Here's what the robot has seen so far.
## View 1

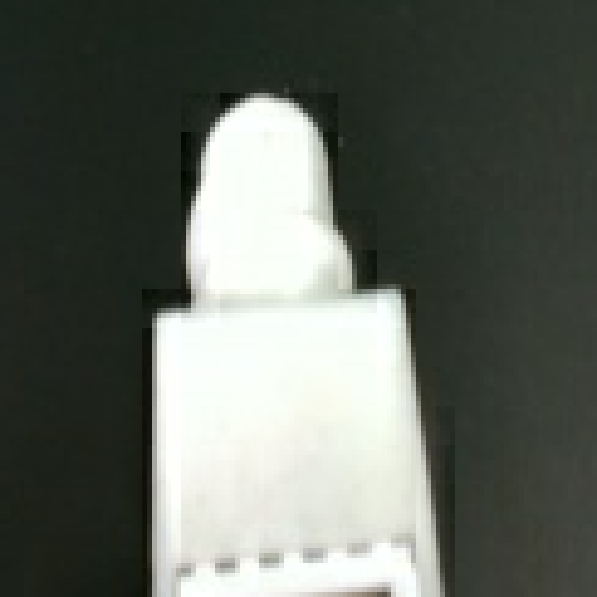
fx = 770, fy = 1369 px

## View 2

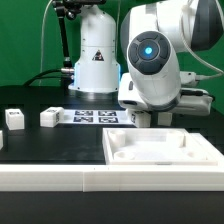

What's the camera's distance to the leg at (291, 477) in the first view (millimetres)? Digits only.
84
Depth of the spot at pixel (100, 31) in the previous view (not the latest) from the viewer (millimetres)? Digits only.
153
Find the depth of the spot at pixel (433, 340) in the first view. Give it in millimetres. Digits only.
130
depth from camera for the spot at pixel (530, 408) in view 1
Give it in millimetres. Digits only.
126
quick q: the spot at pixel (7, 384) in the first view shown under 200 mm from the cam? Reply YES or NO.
YES
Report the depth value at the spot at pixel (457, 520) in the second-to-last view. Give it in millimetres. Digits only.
118
